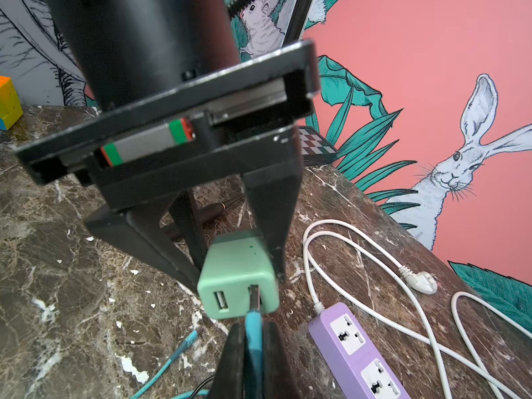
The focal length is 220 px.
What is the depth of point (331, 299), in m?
0.323
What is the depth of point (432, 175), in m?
0.493
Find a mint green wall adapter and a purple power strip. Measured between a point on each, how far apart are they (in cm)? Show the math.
Mint green wall adapter: at (236, 268), depth: about 11.6 cm
Purple power strip: at (365, 377), depth: about 23.1 cm
Offset in the image plane: about 18.5 cm
Depth offset = 23.1 - 11.6 = 11.5 cm
Straight-line distance = sqrt(offset in the image plane^2 + depth offset^2) = sqrt(18.5^2 + 11.5^2) = 21.8 cm
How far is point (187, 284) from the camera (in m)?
0.118
